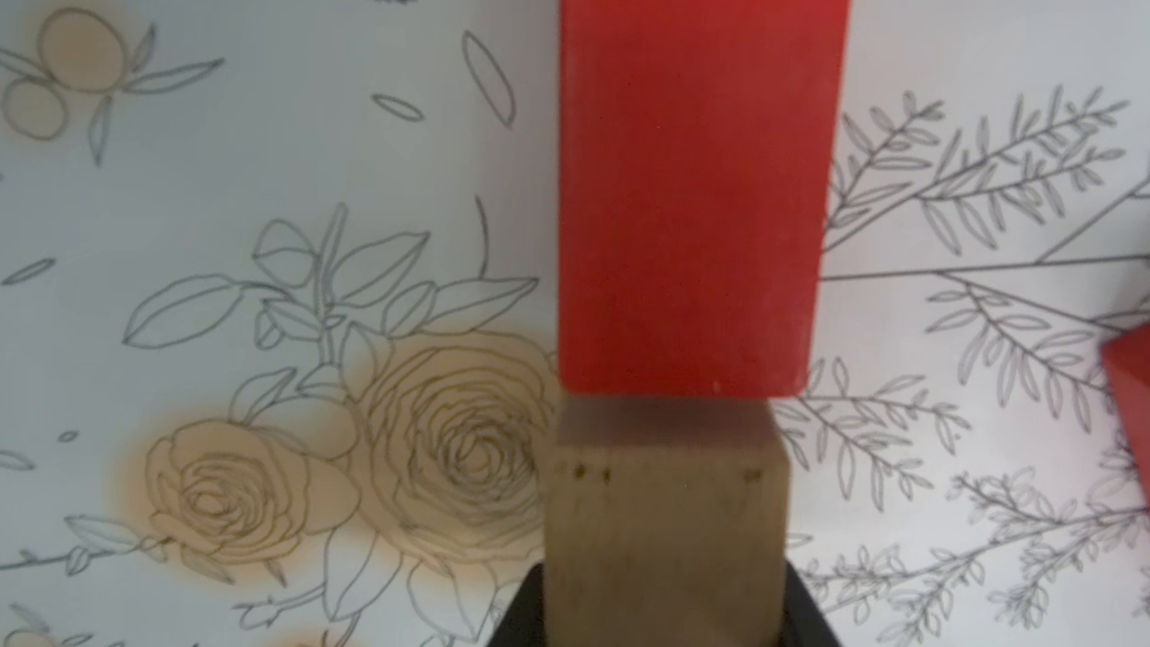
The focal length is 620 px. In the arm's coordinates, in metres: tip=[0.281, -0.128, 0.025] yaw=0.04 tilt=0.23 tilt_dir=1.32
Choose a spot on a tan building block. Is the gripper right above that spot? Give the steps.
Tan building block: at (666, 551)
Spot straight below the gripper: (651, 589)
Offset right in the picture ≈ 0.001 m
Offset up in the picture ≈ 0.022 m
Picture right, in the arm's axes = (cos(yaw), sin(yaw)) = (cos(0.04), sin(0.04)) = (0.999, 0.040)
Picture up, in the arm's axes = (-sin(yaw), cos(yaw)) = (-0.040, 0.999)
Move = offset right × picture right + offset up × picture up = 0.001 × (0.999, 0.040) + 0.022 × (-0.040, 0.999) = (0.000, 0.022) m
New position = tip + move = (0.281, -0.128) + (0.000, 0.022) = (0.281, -0.106) m
Distance to move = √(0.000² + 0.022²) = 0.022 m
Lined up (within 0.02 m)? 0.022 ≥ 0.02, so no
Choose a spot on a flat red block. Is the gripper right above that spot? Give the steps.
Flat red block: at (705, 90)
Spot straight below the gripper: (651, 589)
Offset right in the picture ≈ 0.005 m
Offset up in the picture ≈ 0.071 m
Picture right, in the arm's axes = (cos(yaw), sin(yaw)) = (cos(0.04), sin(0.04)) = (0.999, 0.040)
Picture up, in the arm's axes = (-sin(yaw), cos(yaw)) = (-0.040, 0.999)
Move = offset right × picture right + offset up × picture up = 0.005 × (0.999, 0.040) + 0.071 × (-0.040, 0.999) = (0.002, 0.071) m
New position = tip + move = (0.281, -0.128) + (0.002, 0.071) = (0.283, -0.057) m
Distance to move = √(0.002² + 0.071²) = 0.071 m
Lined up (within 0.02 m)? 0.071 ≥ 0.02, so no
